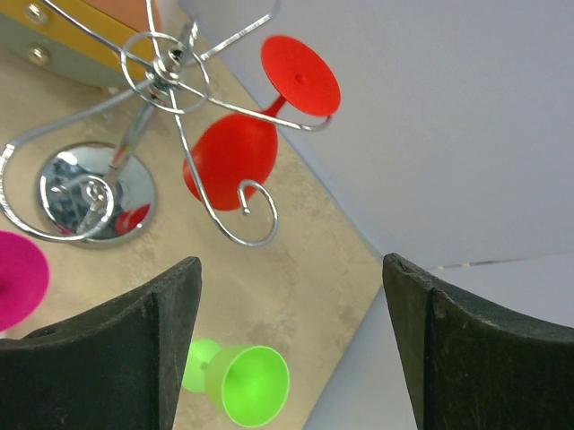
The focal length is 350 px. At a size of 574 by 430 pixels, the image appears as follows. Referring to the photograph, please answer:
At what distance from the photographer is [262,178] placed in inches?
14.07

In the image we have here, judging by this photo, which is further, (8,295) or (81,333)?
(8,295)

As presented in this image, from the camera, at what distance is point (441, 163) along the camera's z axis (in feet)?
1.882

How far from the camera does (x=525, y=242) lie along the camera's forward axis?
58.7cm

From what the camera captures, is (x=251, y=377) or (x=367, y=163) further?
(x=367, y=163)

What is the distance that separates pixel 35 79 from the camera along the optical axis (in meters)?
0.465

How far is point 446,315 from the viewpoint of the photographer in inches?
3.44

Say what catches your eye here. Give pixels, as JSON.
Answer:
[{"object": "red wine glass", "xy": [231, 157]}]

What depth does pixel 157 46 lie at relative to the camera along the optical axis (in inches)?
8.95

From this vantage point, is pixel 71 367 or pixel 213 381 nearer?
pixel 71 367

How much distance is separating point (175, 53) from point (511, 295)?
0.599 meters

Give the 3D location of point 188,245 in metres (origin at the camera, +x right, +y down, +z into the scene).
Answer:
(-0.160, 0.040, 0.541)

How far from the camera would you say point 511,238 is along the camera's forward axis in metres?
0.598

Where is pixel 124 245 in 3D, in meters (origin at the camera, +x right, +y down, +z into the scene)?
(-0.235, 0.036, 0.488)

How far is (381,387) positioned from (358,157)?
40.5cm

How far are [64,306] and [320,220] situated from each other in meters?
0.449

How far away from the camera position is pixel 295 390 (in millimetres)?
598

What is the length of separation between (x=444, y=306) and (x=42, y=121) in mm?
546
